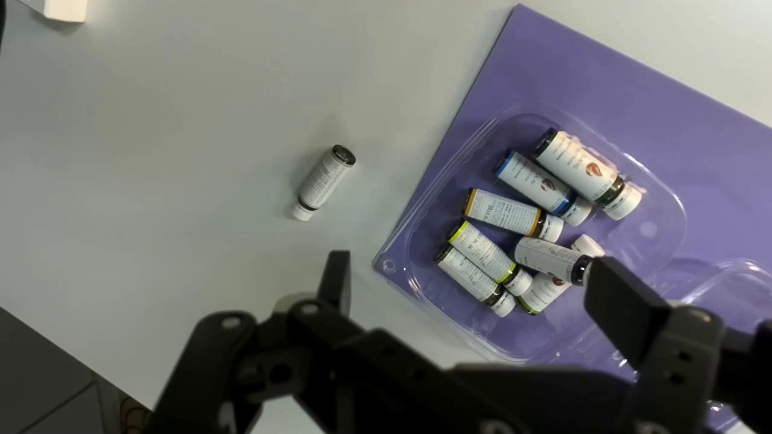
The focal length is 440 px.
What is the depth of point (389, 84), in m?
0.372
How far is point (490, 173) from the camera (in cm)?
36.8
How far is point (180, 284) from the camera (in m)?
0.509
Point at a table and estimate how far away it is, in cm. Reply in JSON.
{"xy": [180, 181], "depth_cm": 46.6}
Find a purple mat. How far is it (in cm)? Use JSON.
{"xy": [578, 66], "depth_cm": 32.7}
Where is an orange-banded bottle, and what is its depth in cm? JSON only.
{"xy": [502, 212], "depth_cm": 35.2}
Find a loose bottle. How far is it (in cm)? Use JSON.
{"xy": [321, 182], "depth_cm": 39.3}
